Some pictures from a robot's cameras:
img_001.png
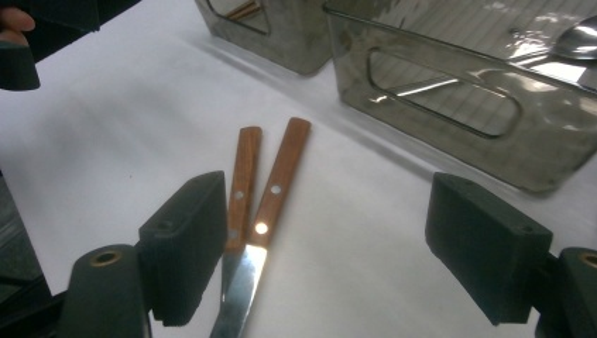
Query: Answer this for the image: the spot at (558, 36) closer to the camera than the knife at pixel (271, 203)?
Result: No.
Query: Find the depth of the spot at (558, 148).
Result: Approximately 5.4 in.
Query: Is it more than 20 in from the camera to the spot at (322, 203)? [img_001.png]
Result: No.
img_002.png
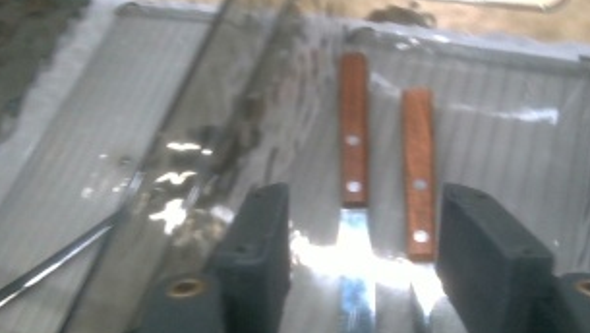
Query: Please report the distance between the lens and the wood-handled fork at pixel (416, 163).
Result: Approximately 8.5 in.
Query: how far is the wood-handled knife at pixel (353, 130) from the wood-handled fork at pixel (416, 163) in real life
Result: Approximately 1.5 in.
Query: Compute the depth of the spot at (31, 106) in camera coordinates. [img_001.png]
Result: Approximately 12.6 in.
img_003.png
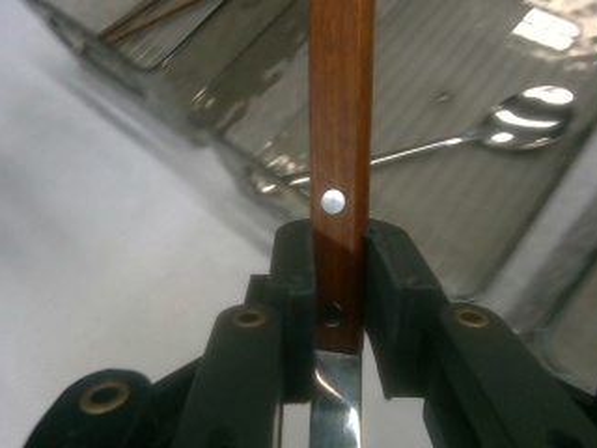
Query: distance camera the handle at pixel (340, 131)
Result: Approximately 3.2 in.
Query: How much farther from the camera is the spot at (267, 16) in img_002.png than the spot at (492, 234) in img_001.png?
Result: 6.7 in.
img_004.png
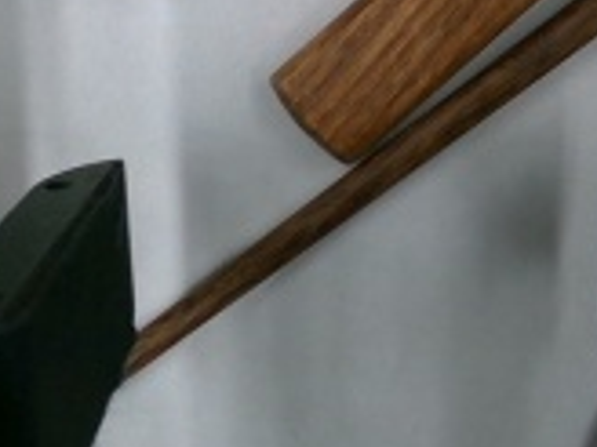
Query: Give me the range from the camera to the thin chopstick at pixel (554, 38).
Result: Approximately 4.3 in.
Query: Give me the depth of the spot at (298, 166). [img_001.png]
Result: Approximately 8.4 in.
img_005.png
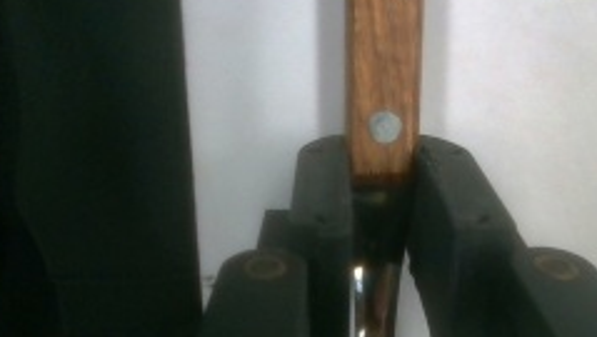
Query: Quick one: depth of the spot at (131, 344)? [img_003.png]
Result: Approximately 9.3 in.
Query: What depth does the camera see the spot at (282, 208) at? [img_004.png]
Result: Approximately 4.8 in.
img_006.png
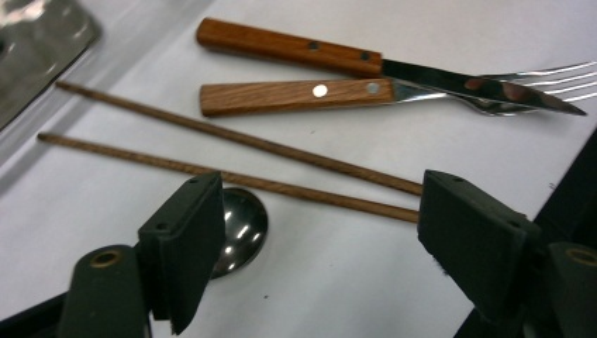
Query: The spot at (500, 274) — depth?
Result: Approximately 2.7 in.
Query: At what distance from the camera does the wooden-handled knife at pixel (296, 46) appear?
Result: Approximately 6.2 in.
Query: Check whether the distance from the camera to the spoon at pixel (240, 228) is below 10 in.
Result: Yes.
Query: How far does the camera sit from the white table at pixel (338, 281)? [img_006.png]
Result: Approximately 5.9 in.
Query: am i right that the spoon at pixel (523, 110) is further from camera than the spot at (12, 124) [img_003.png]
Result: No.
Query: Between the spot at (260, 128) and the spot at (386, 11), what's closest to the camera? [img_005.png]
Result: The spot at (386, 11).
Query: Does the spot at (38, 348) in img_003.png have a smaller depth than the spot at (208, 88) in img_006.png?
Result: No.
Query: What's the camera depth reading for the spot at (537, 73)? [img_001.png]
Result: Approximately 4.8 in.
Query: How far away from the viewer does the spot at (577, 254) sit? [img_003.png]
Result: Approximately 8.5 in.
